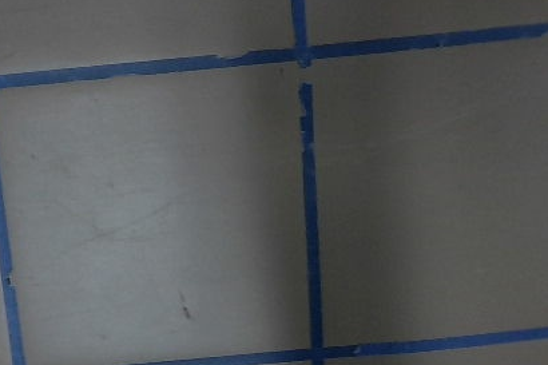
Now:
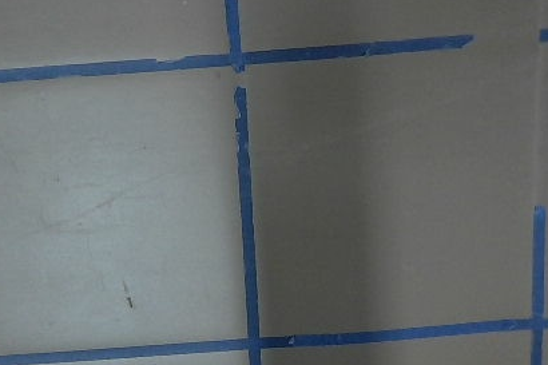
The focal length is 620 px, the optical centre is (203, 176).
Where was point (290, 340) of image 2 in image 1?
[356, 349]
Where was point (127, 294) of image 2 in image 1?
[184, 304]
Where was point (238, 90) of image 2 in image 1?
[303, 86]
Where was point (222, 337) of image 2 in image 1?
[283, 348]
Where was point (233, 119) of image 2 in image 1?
[297, 118]
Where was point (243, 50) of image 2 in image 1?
[309, 43]
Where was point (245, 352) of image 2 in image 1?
[307, 363]
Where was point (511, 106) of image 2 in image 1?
out of view
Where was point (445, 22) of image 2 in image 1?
[523, 11]
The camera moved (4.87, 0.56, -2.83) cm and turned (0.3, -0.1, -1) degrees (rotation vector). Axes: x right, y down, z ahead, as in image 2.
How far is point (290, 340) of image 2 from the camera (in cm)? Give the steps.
Match in image 1: (356, 349)
Lens distortion: small
Corrected for the turn = (356, 349) rotated by (-0.3, 0.1, 1) degrees = (354, 355)
Shift in x = 354 - 290 = 64 px
Pixels from centre = 354 - 203 = 151 px
Depth = (focal length * move right - pixels from centre * move ahead) / shift = (620 * 4.87 - 151 * (-2.83)) / 64 = (3019.4 - (-427.33)) / 64 = 3446.73 / 64 = 53.9 cm
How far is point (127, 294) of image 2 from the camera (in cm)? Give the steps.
Match in image 1: (184, 304)
Lens distortion: small
Corrected for the turn = (184, 304) rotated by (-0.3, 0.1, 1) degrees = (183, 307)
Shift in x = 183 - 127 = 56 px
Pixels from centre = 183 - 203 = -20 px
Depth = (focal length * move right - pixels from centre * move ahead) / shift = (620 * 4.87 - (-20) * (-2.83)) / 56 = (3019.4 - 56.6) / 56 = 2962.8 / 56 = 52.9 cm
